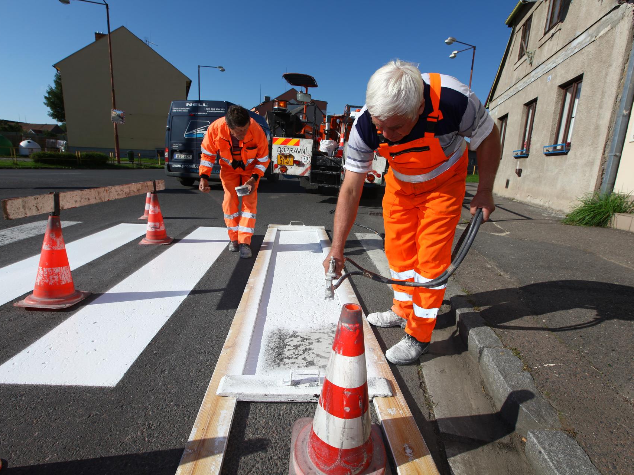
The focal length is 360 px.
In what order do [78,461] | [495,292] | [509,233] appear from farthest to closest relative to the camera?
[509,233]
[495,292]
[78,461]

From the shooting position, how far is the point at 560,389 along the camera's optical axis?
199cm

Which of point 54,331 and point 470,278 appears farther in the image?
point 470,278

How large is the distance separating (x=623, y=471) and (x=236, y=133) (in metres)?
4.37

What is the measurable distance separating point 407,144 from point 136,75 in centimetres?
4116

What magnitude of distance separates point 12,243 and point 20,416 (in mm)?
3654

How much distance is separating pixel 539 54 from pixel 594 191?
5.81 m

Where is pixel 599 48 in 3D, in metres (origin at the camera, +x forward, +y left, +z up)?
(7.16, -5.70, 3.82)

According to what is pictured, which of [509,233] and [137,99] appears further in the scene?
[137,99]

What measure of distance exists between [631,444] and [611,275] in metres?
2.75

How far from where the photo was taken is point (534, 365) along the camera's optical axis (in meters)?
2.20

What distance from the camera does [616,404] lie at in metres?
1.89

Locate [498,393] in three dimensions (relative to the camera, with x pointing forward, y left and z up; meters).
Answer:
(2.05, -1.05, -0.90)

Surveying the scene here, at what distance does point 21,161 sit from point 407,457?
2880 centimetres

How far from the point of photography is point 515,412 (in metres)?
1.89

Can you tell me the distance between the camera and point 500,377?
6.83ft

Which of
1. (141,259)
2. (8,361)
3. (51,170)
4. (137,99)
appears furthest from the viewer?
(137,99)

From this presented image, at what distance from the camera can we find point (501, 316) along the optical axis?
283cm

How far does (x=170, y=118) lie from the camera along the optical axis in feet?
36.3

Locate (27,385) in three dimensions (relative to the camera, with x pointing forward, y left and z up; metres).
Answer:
(2.01, 1.60, -0.82)

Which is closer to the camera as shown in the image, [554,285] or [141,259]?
[554,285]

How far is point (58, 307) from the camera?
9.42ft

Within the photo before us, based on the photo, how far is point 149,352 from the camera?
238cm
